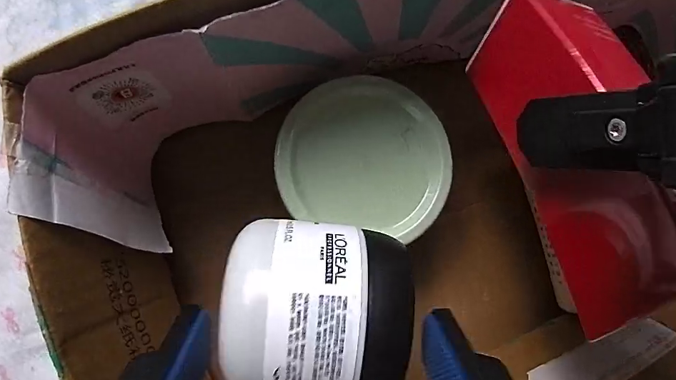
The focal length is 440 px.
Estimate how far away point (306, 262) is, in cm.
8.8
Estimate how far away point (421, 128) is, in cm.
16.4
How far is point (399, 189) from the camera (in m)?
0.162
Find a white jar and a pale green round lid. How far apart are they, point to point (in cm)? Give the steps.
White jar: at (316, 307), depth ≈ 8.5 cm
Pale green round lid: at (363, 155), depth ≈ 16.2 cm
Offset in the image plane ≈ 4.2 cm
Depth offset = 16.2 − 8.5 = 7.7 cm
Total distance = √(offset in the image plane² + depth offset²) = √(4.2² + 7.7²) = 8.8 cm
